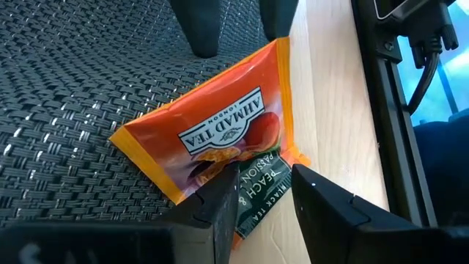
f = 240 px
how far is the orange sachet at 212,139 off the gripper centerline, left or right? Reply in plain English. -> 0.02 m to the left to line up with the orange sachet at 212,139.
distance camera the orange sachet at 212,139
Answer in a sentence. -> It's 0.09 m away.
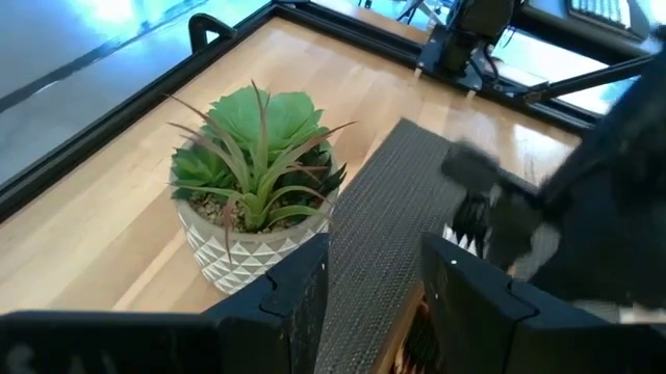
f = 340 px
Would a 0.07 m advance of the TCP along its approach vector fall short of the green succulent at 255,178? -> Yes
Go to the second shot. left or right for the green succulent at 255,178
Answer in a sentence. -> Pretty sure it's left.
